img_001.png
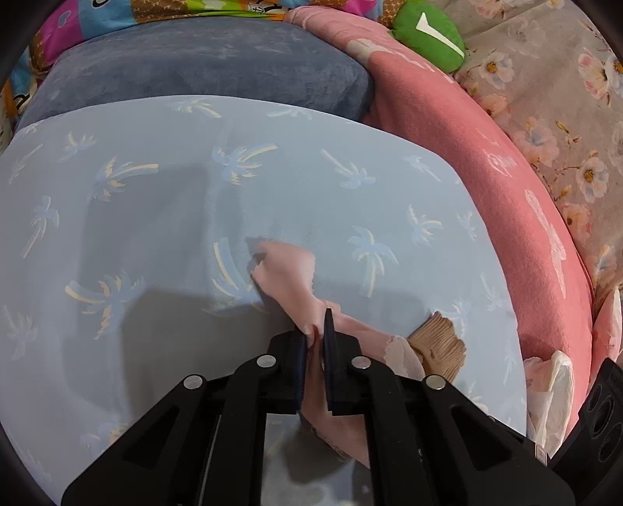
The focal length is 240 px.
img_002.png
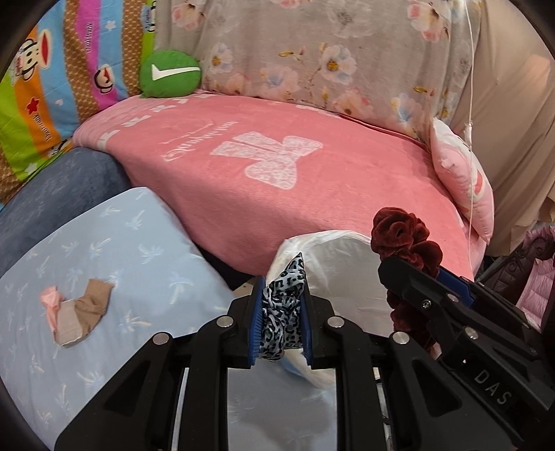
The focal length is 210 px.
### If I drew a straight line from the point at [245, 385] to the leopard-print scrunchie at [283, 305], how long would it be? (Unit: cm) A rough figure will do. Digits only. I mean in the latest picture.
18

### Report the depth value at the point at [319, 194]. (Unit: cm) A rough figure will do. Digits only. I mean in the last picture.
40

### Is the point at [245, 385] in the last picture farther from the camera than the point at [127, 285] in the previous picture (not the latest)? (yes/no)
yes

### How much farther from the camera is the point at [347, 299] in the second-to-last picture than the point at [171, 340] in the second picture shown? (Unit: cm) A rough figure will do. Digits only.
8

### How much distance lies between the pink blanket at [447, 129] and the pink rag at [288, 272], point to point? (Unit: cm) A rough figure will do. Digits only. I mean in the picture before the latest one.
40

